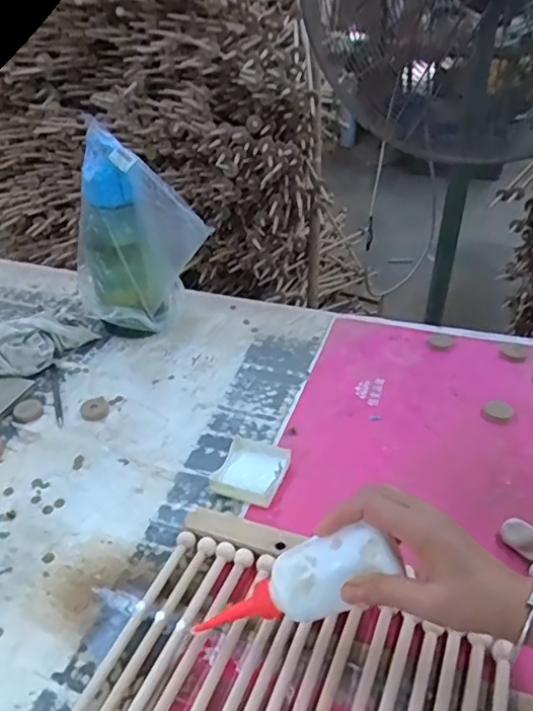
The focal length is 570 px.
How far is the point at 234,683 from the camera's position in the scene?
45.9 cm

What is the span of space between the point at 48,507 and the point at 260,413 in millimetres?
270

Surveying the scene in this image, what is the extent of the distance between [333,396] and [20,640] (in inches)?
17.33

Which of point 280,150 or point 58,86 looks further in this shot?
point 58,86

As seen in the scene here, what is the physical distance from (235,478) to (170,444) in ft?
0.332

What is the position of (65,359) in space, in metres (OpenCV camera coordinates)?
(-0.294, 0.005, 0.828)

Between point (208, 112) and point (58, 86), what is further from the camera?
point (58, 86)

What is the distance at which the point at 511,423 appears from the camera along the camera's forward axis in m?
0.690

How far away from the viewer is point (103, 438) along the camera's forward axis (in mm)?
695

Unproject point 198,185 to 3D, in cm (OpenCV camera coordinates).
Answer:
(-15.6, -38.7, 129.1)

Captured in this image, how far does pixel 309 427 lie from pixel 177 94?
0.886m

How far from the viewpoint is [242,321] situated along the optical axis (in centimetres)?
90.1

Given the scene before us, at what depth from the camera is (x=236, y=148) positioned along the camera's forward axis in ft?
4.030

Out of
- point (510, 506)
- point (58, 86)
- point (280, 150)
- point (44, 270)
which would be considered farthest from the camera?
point (58, 86)

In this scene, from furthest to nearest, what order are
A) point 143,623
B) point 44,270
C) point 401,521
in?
point 44,270, point 143,623, point 401,521

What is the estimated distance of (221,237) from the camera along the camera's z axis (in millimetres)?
1369

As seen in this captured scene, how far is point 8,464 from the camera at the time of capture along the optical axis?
2.171 feet

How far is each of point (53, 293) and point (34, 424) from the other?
0.336m

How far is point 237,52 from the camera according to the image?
1.240 m

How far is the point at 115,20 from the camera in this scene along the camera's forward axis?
4.183 feet

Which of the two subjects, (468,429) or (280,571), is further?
(468,429)

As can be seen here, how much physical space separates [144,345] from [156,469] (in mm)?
256

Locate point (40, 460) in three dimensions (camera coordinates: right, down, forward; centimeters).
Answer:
(-26.7, 12.4, 66.7)
